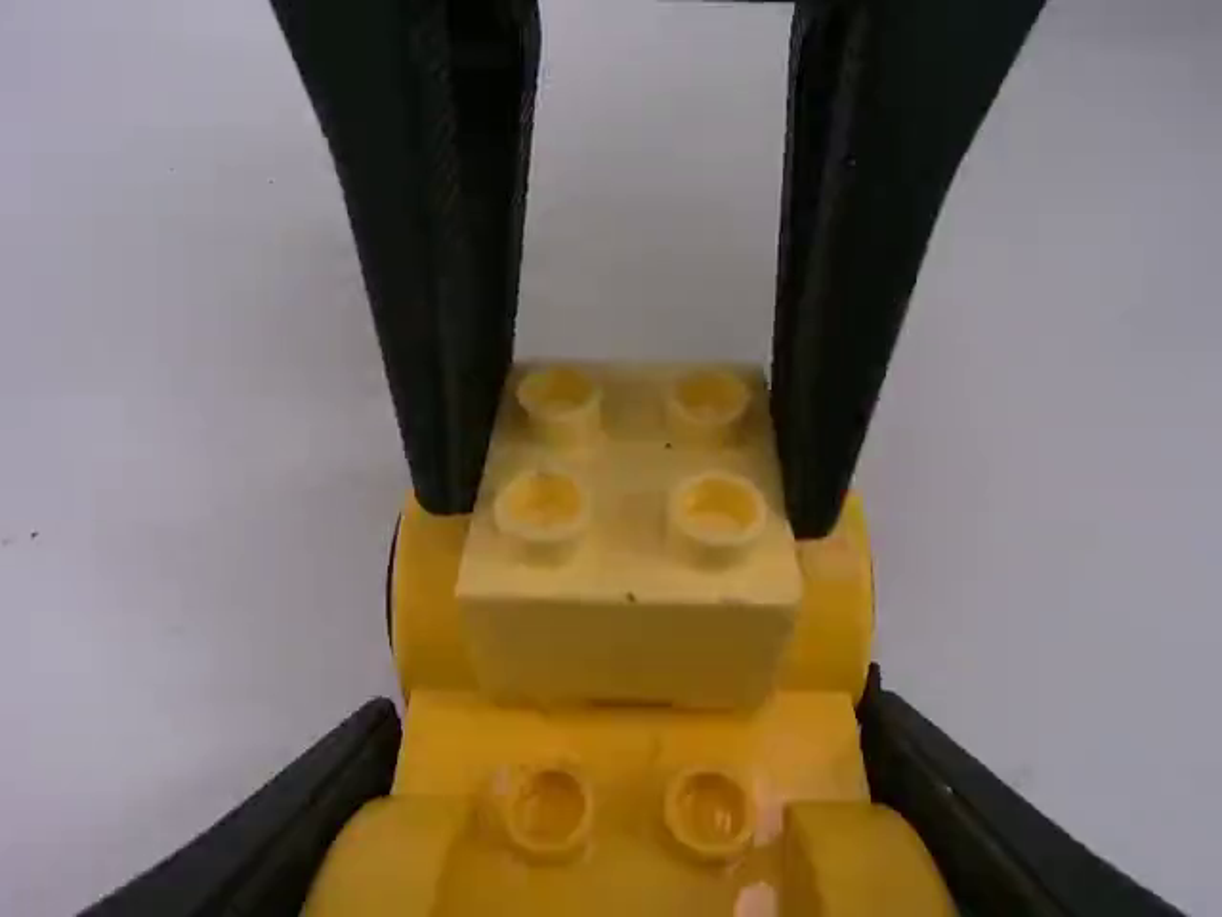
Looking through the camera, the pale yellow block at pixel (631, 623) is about 2.7 inches away.
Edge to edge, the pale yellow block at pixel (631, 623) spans 1.2 inches.
